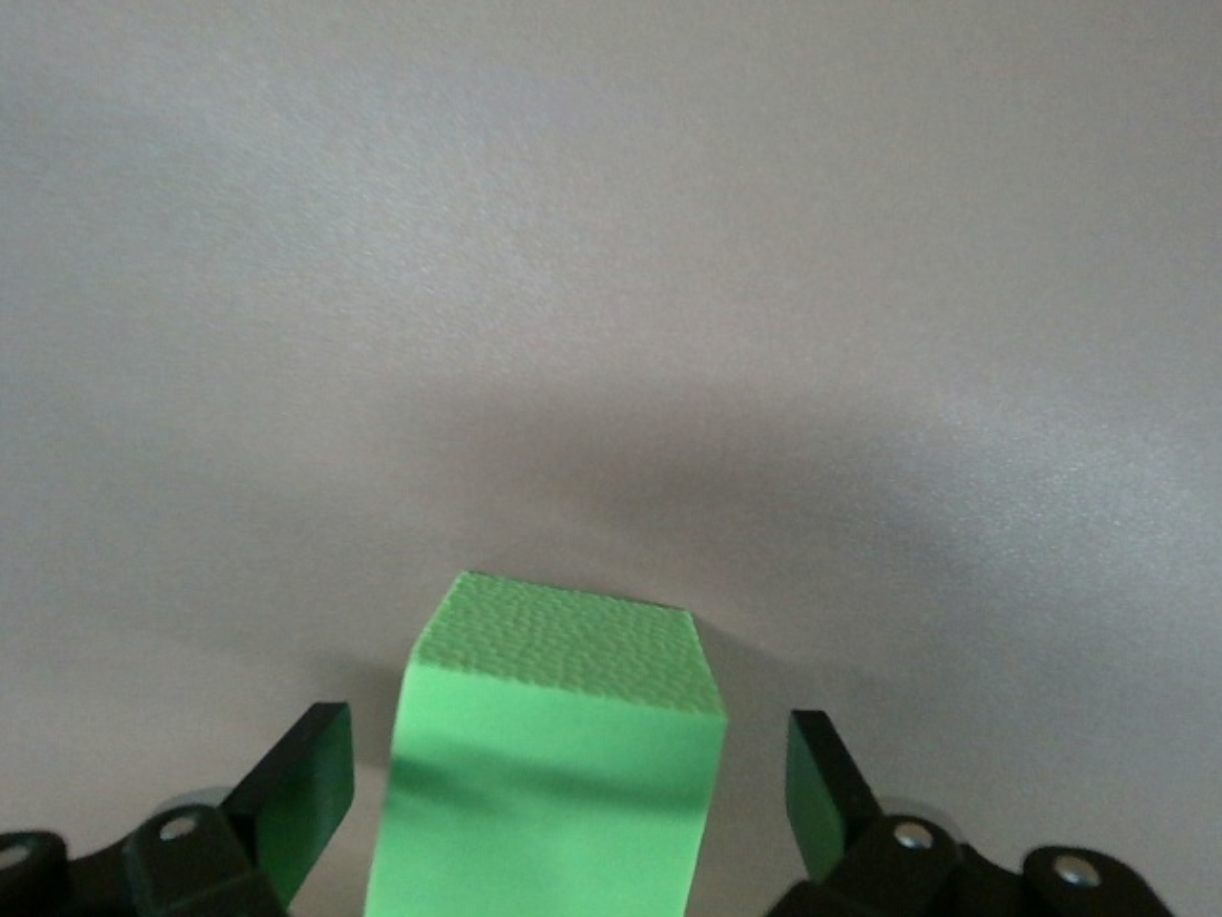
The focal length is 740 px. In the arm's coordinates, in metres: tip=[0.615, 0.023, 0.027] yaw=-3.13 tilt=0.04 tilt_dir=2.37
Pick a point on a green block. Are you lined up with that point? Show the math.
Green block: at (562, 721)
Spot straight below the gripper: (570, 746)
Offset right in the picture ~ 0.000 m
Offset up in the picture ~ 0.019 m
Picture right, in the arm's axes = (cos(yaw), sin(yaw)) = (cos(-3.13), sin(-3.13)) = (-1.000, -0.012)
Picture up, in the arm's axes = (-sin(yaw), cos(yaw)) = (0.012, -1.000)
Move = offset right * picture right + offset up * picture up = 0.000 * (-1.000, -0.012) + 0.019 * (0.012, -1.000) = (0.000, -0.019) m
Goal = tip + move = (0.615, 0.023) + (0.000, -0.019) = (0.615, 0.004) m
Distance to move = sqrt(0.000**2 + (-0.019)**2) = 0.019 m
Lined up (within 0.02 m)? 0.019 < 0.02, so yes
